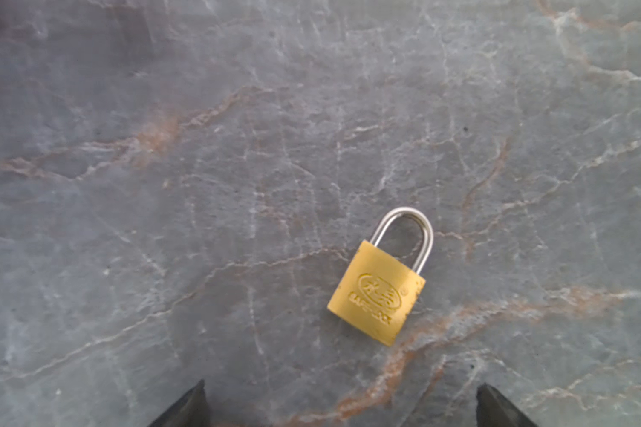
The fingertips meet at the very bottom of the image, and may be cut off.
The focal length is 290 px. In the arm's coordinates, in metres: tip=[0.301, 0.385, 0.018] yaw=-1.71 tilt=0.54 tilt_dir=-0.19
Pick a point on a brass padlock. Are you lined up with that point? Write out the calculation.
Brass padlock: pixel (376, 291)
Spot straight below the gripper: (338, 393)
Offset right in the picture: about 0.011 m
Offset up in the picture: about 0.035 m
Picture right, in the arm's axes = (cos(yaw), sin(yaw)) = (cos(-1.71), sin(-1.71)) = (-0.139, -0.990)
Picture up, in the arm's axes = (-sin(yaw), cos(yaw)) = (0.990, -0.139)
Move = offset right * picture right + offset up * picture up = 0.011 * (-0.139, -0.990) + 0.035 * (0.990, -0.139) = (0.033, -0.016) m
New position = tip + move = (0.301, 0.385) + (0.033, -0.016) = (0.334, 0.369) m
Length of the move = sqrt(0.033^2 + (-0.016)^2) = 0.037 m
Lined up (within 0.02 m)? 0.037 >= 0.02, so no
